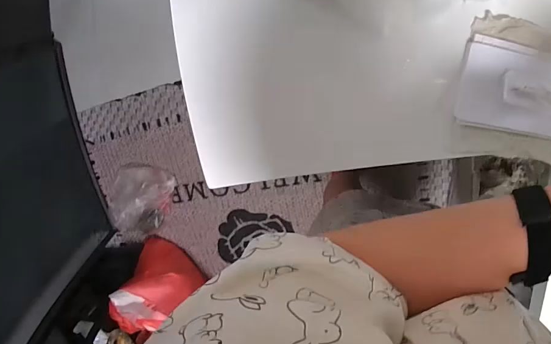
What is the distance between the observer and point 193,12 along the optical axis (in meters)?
0.366

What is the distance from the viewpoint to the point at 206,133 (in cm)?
41.9

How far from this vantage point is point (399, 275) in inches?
8.52

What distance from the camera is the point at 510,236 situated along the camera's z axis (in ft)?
0.663

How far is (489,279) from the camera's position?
7.90 inches

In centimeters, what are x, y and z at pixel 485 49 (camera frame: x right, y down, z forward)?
(20.1, -13.0, 31.9)

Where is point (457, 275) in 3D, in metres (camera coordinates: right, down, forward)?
(0.112, 0.065, 0.206)

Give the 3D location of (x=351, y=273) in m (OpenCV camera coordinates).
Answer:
(0.039, 0.053, 0.188)

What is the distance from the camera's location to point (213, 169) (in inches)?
17.20

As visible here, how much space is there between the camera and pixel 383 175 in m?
1.195

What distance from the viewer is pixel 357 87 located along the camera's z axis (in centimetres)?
36.1

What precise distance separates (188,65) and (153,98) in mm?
979

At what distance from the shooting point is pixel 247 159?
1.380 ft
